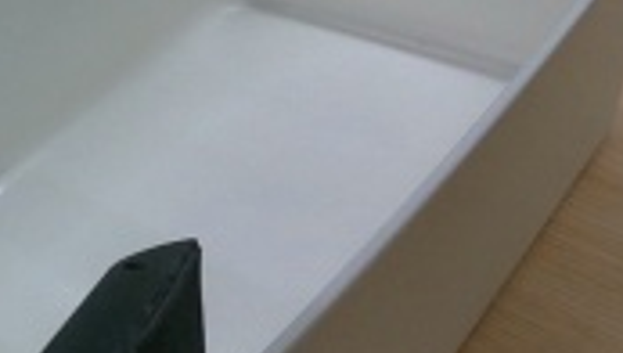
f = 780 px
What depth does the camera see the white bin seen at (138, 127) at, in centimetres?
30 centimetres
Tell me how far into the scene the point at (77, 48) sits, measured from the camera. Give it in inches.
12 inches
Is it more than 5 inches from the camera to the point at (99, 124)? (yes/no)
Yes
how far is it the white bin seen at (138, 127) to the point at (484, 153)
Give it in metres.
0.19 metres
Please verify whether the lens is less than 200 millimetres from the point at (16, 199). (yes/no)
No
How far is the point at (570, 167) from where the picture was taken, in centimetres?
23 centimetres
